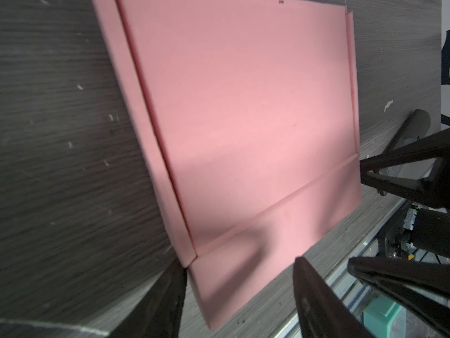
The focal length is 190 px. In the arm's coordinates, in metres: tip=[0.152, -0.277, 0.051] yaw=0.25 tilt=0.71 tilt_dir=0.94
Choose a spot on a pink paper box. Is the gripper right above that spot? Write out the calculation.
Pink paper box: at (253, 117)
Where the gripper would land: (233, 267)
Gap right in the image: about 0.010 m
Gap up in the image: about 0.072 m
Image right, in the arm's axes = (cos(yaw), sin(yaw)) = (cos(0.25), sin(0.25)) = (0.969, 0.247)
Image up, in the arm's axes = (-sin(yaw), cos(yaw)) = (-0.247, 0.969)
Move = gap right * image right + gap up * image up = 0.010 * (0.969, 0.247) + 0.072 * (-0.247, 0.969) = (-0.008, 0.072) m
Target = tip + move = (0.152, -0.277) + (-0.008, 0.072) = (0.144, -0.205) m
Distance to move = sqrt((-0.008)^2 + 0.072^2) = 0.072 m
Lined up (within 0.02 m)? 0.072 >= 0.02, so no
